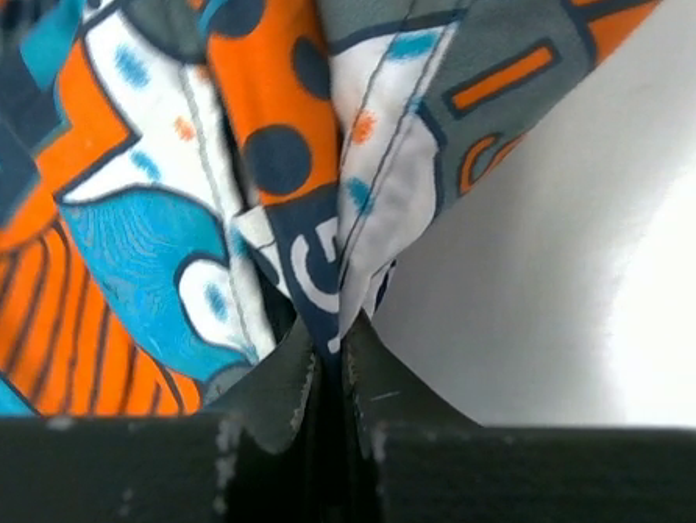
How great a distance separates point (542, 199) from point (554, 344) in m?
0.046

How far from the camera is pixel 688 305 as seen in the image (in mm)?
179

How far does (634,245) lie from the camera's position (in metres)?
0.181

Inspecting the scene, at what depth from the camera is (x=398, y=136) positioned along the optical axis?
5.53 inches

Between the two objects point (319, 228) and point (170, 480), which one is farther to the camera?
point (319, 228)

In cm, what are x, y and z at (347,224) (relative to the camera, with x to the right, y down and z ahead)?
(0.0, -0.8, 13.7)

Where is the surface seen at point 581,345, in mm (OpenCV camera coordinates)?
(72, 26, 191)

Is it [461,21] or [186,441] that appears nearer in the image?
[186,441]

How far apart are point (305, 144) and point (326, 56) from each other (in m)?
0.026

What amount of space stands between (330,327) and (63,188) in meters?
0.114

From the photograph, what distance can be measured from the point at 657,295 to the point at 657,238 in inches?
0.68

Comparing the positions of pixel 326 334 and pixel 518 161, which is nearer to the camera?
pixel 326 334

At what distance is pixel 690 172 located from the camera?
17.3 centimetres

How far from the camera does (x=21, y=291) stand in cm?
22.1

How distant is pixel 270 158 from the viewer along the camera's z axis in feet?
0.490

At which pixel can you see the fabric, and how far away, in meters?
(188, 166), 0.170 meters

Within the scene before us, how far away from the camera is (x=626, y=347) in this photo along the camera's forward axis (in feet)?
0.613

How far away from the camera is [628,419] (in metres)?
0.192
